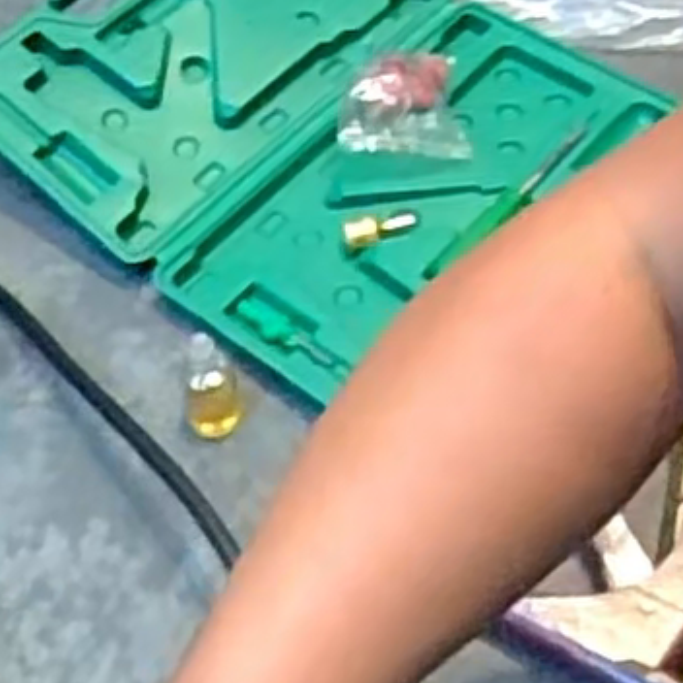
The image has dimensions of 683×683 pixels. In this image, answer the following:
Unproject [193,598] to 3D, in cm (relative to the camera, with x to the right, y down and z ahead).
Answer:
(-7.8, 13.3, 68.6)

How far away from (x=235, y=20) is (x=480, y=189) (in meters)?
0.226

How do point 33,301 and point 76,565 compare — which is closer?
point 76,565

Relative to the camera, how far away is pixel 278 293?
791 mm

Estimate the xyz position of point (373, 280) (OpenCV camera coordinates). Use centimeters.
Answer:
(2.0, -3.9, 80.0)

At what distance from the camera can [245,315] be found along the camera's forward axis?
2.552 feet

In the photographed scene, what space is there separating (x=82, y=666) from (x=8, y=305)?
24.3 cm

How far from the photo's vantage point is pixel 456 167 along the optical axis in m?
0.831

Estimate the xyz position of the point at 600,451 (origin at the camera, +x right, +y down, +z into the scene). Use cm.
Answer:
(7.3, 3.0, 36.5)

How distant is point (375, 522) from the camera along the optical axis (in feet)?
1.191

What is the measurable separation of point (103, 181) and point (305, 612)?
515 mm

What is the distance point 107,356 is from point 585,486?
1.501 feet

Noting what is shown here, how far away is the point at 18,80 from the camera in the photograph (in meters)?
0.844

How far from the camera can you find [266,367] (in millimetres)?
750

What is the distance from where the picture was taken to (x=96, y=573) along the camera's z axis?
69.9 cm

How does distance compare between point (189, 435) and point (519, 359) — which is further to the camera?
point (189, 435)

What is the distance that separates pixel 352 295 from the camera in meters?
0.795

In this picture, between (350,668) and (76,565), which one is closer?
(350,668)

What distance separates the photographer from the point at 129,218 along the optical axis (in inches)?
31.97

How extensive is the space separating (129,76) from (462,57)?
24.0 centimetres

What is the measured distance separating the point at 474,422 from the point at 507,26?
0.632m

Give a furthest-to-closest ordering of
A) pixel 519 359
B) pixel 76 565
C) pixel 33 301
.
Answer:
pixel 33 301
pixel 76 565
pixel 519 359

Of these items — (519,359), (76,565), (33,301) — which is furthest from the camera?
(33,301)
